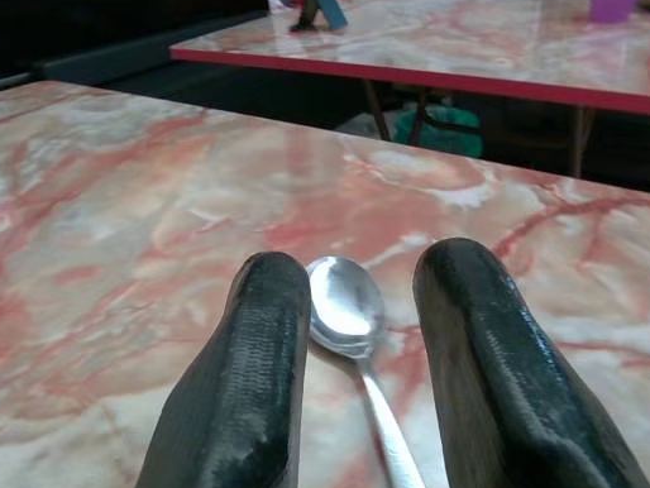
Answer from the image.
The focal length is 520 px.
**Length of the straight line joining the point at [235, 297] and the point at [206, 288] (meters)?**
The Euclidean distance from the point at [235, 297] to the point at [206, 288] measures 0.216 meters.

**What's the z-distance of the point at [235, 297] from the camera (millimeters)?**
From where the picture was taken, the point at [235, 297] is about 83 millimeters away.

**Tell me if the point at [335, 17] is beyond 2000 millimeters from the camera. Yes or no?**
No.

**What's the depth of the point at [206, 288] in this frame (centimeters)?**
The camera sees the point at [206, 288] at a depth of 29.2 centimeters.

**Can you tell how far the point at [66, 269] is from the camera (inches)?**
From where the picture was taken, the point at [66, 269] is about 12.6 inches away.

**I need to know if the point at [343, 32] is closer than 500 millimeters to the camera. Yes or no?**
No.

